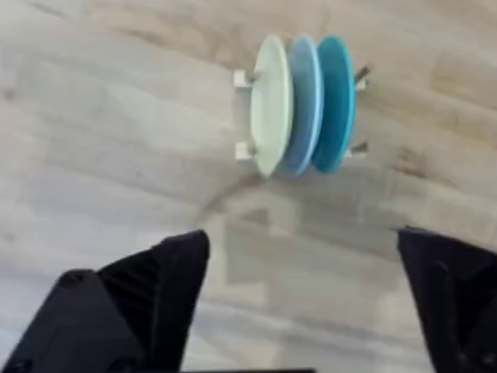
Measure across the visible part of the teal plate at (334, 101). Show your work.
Real span ≈ 10.3 cm
Edges: (330, 171), (338, 37)
Span in pixels = sqrt((338 - 330)^2 + (171 - 37)^2) = 134 px
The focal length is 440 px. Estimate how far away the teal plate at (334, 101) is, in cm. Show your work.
Depth = focal length * real span / span in pixels = 440 * 10.3 / 134 = 33.8 cm
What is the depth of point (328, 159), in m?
0.361
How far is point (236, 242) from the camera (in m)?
0.428
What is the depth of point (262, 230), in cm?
43.1
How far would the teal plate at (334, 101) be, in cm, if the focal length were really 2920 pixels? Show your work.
Depth = focal length * real span / span in pixels = 2920 * 10.3 / 134 = 224.4 cm
